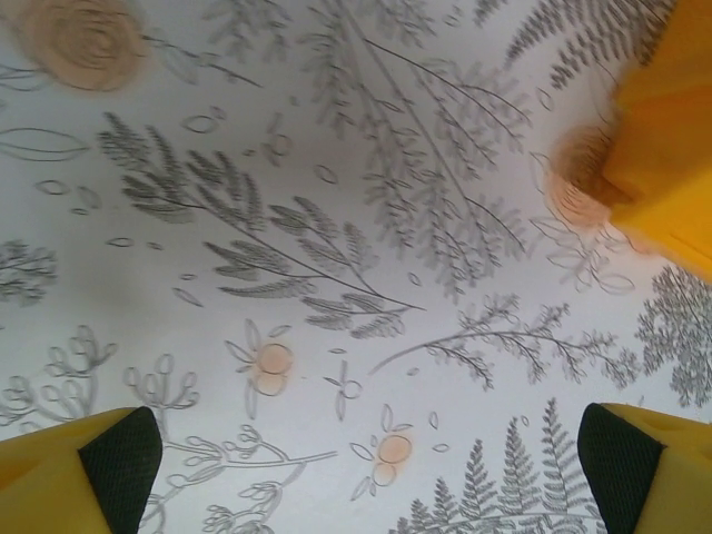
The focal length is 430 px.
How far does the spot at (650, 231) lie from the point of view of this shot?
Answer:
14.5 cm
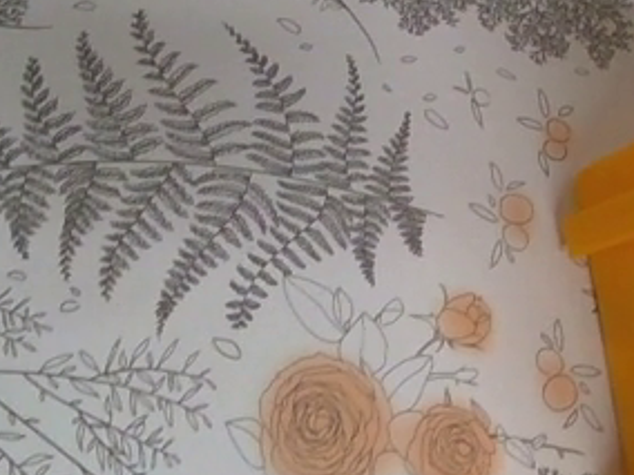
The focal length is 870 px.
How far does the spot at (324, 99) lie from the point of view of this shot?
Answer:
28.9 cm
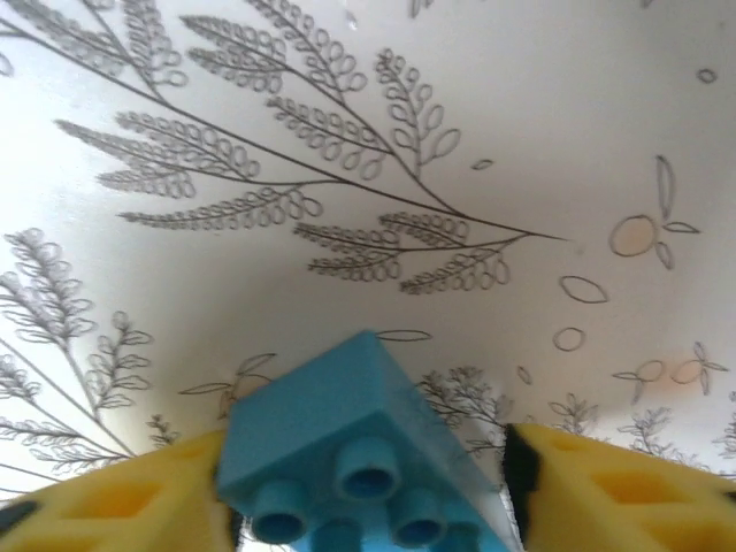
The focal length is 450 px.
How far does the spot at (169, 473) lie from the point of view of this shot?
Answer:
7.1 cm
